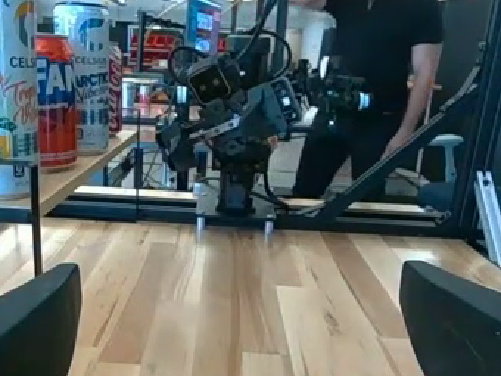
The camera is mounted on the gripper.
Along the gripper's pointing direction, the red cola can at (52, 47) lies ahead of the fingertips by 34.4 centimeters.
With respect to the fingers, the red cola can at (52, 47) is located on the left.
